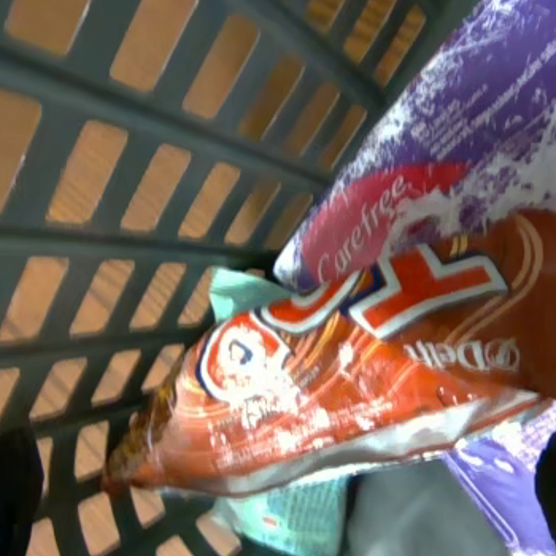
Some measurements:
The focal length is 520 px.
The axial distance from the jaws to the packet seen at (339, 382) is 3.7 centimeters.
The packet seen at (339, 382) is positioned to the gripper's right.
